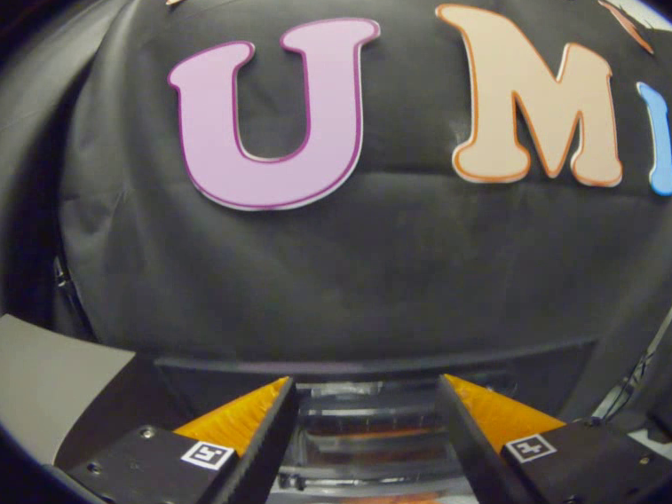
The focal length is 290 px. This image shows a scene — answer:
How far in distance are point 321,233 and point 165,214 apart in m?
0.258

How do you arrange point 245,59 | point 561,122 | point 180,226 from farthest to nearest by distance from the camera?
point 180,226 > point 245,59 > point 561,122

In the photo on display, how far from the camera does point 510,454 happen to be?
0.176ft

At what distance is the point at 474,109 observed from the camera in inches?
10.39

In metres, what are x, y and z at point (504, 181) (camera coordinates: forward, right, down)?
(0.293, 0.196, -0.099)

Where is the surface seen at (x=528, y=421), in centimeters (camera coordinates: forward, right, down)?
(7.5, 7.2, 7.5)

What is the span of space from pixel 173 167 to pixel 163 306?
11.24 inches

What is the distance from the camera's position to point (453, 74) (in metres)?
0.261

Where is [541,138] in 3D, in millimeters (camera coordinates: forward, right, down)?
(263, 242, -164)

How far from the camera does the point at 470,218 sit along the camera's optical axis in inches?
12.91

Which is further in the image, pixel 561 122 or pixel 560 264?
pixel 560 264

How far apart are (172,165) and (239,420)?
0.411m

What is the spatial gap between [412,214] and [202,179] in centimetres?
28.6

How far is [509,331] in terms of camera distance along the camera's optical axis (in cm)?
38.1

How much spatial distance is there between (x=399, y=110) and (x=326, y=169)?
0.116 metres

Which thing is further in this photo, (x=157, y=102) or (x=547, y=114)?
(x=157, y=102)

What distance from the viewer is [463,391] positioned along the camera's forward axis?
11.7cm

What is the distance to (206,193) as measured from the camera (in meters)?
0.370

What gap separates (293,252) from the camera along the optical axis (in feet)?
1.251

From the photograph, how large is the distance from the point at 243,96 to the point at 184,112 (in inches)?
3.94

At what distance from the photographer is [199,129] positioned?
1.113 ft

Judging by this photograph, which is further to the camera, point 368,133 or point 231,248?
point 231,248

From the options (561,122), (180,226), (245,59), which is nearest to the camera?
(561,122)
